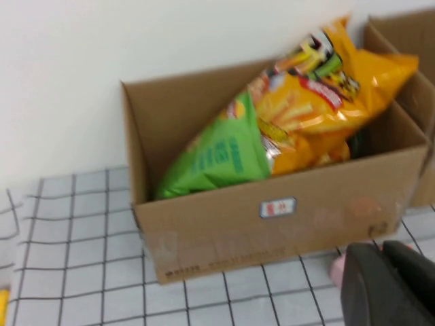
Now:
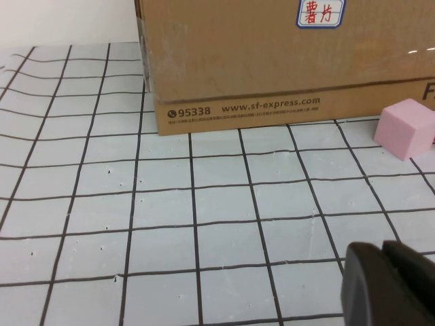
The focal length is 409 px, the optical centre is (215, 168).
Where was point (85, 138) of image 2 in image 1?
[101, 292]
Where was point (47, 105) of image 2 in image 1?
[64, 254]
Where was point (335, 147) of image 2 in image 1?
[300, 289]
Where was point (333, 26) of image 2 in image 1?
[289, 213]
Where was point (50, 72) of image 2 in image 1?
[61, 212]
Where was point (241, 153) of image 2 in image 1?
[227, 302]
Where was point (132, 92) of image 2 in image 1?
[133, 231]
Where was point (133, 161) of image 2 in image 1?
[142, 317]
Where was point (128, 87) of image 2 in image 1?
[129, 225]
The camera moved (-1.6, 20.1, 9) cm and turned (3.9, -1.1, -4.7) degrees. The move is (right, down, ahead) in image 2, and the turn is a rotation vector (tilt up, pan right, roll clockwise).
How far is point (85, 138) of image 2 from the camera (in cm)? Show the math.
Same point in image 1: (101, 292)
Lens distortion: small
Corrected for the turn = (101, 292) rotated by (-3.9, 1.1, 4.7) degrees = (96, 313)
Shift in y = 313 - 138 = 175 px
Pixels from centre = 313 - 168 = 145 px
Depth = (focal length × move down - pixels from centre × move ahead) / shift = (409 × 20.1 - 145 × 9) / 175 = (8220.9 - 1305) / 175 = 6915.9 / 175 = 39.5 cm
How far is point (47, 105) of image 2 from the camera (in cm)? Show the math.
Same point in image 1: (64, 254)
Lens distortion: small
Corrected for the turn = (64, 254) rotated by (-3.9, 1.1, 4.7) degrees = (63, 270)
Shift in y = 270 - 105 = 165 px
Pixels from centre = 270 - 168 = 102 px
Depth = (focal length × move down - pixels from centre × move ahead) / shift = (409 × 20.1 - 102 × 9) / 165 = (8220.9 - 918) / 165 = 7302.9 / 165 = 44.3 cm
